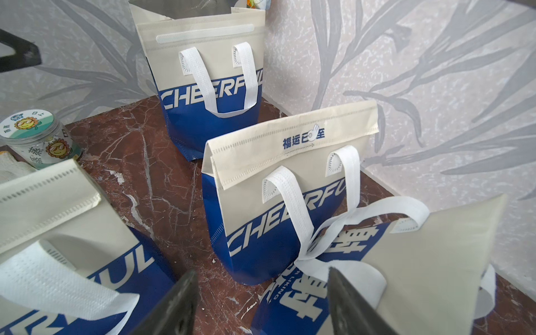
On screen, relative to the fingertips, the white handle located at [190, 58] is higher.
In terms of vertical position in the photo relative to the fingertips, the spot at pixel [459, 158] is further up.
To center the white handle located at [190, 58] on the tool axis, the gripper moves 111 millimetres left and 100 millimetres up.
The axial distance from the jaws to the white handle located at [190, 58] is 263 millimetres.
